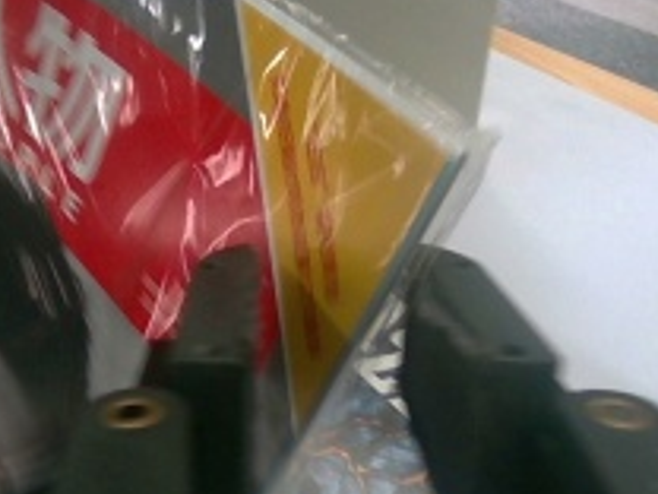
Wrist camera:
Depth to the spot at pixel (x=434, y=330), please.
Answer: Somewhere near 3.3 in.
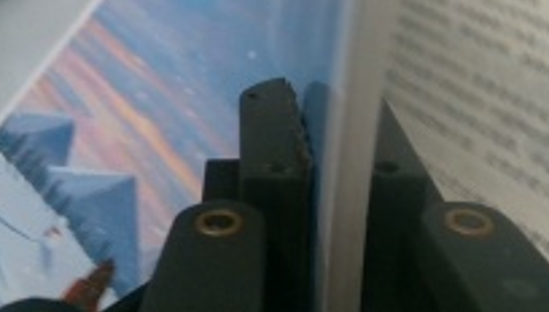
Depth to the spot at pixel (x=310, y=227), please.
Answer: Somewhere near 3.2 in.
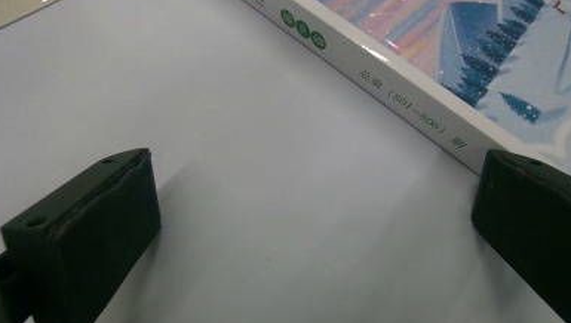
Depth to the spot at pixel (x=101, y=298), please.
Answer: Somewhere near 2.5 in.
